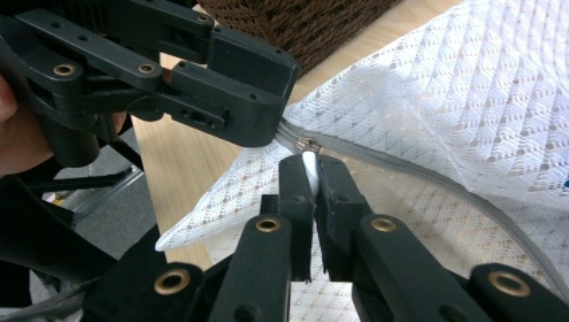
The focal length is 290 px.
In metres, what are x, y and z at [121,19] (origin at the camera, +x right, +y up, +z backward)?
(-0.070, 0.062, -0.125)

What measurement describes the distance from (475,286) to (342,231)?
3.0 cm

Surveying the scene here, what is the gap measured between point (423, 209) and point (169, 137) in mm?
207

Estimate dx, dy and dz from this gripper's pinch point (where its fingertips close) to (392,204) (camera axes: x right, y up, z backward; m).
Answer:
(0.046, -0.013, -0.033)

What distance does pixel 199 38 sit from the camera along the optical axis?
13.1 centimetres

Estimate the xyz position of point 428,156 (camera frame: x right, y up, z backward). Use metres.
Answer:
(0.073, 0.003, -0.145)

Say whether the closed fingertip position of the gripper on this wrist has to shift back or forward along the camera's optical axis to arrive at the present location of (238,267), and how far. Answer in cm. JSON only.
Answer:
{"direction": "back", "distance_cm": 5.8}

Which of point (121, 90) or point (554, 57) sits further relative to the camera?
point (554, 57)

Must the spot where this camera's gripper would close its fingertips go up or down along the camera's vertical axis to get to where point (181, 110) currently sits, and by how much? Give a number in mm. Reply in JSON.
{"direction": "up", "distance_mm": 26}

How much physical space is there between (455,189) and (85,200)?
1.800m

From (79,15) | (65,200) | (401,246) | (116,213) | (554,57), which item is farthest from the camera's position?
(65,200)

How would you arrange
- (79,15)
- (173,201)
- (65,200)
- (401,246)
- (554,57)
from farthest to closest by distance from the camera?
1. (65,200)
2. (173,201)
3. (554,57)
4. (79,15)
5. (401,246)

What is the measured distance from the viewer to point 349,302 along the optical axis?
0.412 feet

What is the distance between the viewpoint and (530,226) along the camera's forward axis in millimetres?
118

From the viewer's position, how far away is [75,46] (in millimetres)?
91

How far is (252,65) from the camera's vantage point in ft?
0.409

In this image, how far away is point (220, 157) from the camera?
0.215m

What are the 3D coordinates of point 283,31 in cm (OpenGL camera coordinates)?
(0.0, 8.6, -19.2)

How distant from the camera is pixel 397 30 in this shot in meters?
0.210

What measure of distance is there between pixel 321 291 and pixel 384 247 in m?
0.086

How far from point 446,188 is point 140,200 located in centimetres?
146.1

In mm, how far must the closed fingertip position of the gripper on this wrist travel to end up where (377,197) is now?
53

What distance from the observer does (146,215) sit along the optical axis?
1.308m

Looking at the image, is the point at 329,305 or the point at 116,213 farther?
the point at 116,213

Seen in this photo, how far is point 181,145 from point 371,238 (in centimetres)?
20.8

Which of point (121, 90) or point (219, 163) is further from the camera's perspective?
point (219, 163)

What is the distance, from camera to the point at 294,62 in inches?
4.84
